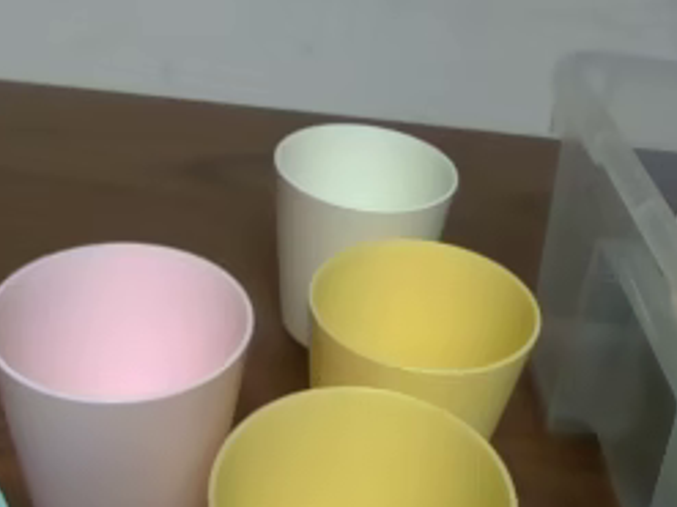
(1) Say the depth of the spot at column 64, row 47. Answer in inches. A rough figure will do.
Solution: 23 inches
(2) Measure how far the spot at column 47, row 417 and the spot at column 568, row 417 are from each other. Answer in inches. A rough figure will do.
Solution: 8 inches
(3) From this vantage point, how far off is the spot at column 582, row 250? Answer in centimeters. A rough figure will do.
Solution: 33 centimeters
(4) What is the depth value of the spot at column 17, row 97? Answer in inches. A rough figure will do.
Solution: 22 inches
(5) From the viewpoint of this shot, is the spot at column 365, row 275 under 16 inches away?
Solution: yes
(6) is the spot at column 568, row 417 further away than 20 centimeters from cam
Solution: yes
